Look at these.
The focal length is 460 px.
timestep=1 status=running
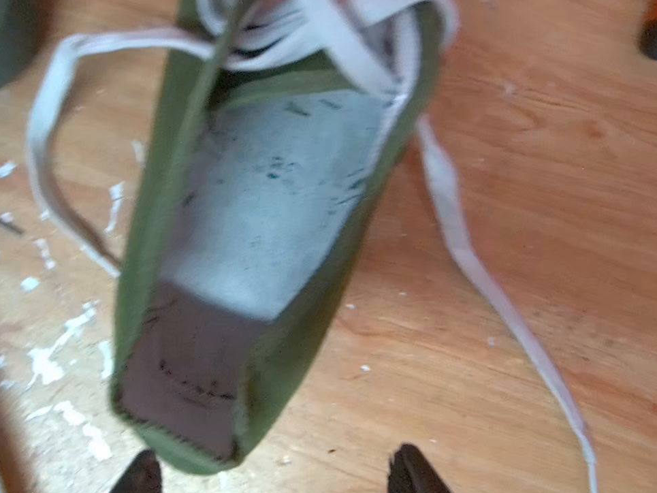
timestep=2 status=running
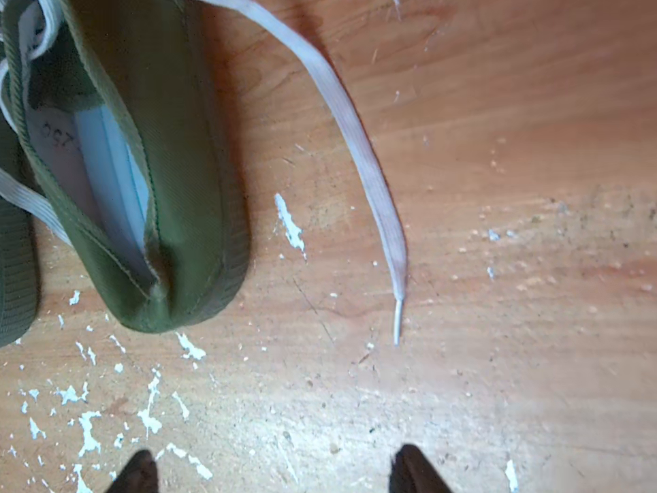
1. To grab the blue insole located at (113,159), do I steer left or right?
left
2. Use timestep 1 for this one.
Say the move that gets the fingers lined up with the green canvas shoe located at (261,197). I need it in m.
0.010 m to the left / 0.004 m up
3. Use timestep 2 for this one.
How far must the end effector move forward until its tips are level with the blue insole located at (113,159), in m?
0.156 m
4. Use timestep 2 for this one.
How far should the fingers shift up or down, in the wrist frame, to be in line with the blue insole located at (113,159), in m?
0.006 m up
